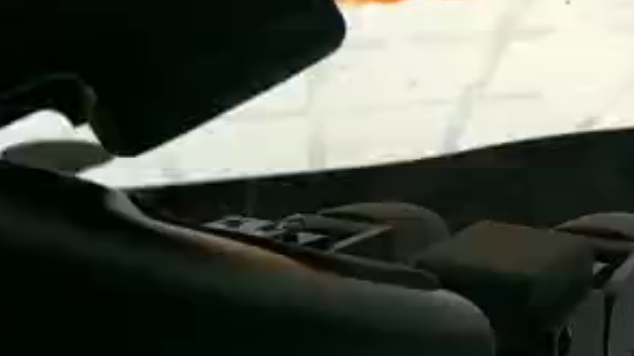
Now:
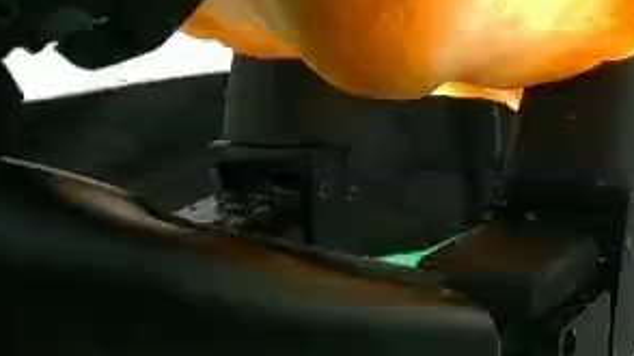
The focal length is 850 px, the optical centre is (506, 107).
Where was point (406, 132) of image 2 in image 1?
[627, 181]
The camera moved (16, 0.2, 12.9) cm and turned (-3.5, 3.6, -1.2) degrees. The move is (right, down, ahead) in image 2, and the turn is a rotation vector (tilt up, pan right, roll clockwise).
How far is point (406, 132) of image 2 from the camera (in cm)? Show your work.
In image 1: (627, 181)
Lens distortion: small
Without the rotation = (627, 181) rotated by (3.5, -3.6, 1.2) degrees = (572, 130)
Disparity in x = 572 - 406 = 166 px
Pixels from centre = 572 - 506 = 66 px
Depth = (focal length · move right - pixels from centre · move ahead) / disparity = (850 · 16 - 66 · 12.9) / 166 = (13600 - 851.4) / 166 = 12748.6 / 166 = 76.8 cm
